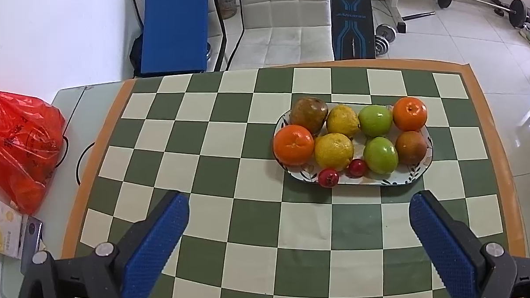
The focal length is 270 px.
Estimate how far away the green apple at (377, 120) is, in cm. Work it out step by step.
Actual size ≈ 5.8 cm
Opposite edges: (359, 123), (392, 118)
Apparent size = √((392 - 359)² + (123 - 118)²) = 33 px
Depth = focal length · actual size / apparent size = 270 · 5.8 / 33 = 47.5 cm
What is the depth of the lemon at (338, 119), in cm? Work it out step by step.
Actual size ≈ 5.4 cm
Opposite edges: (327, 117), (359, 124)
Apparent size = √((359 - 327)² + (124 - 117)²) = 33 px
Depth = focal length · actual size / apparent size = 270 · 5.4 / 33 = 44.2 cm
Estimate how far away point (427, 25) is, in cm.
191.6
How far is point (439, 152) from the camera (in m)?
0.455
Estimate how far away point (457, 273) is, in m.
0.061
